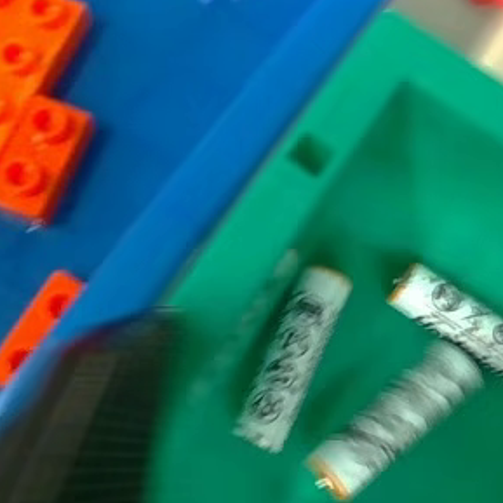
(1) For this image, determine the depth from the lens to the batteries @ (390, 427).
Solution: 17.5 cm.
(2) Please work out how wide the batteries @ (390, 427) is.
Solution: 1.4 cm.
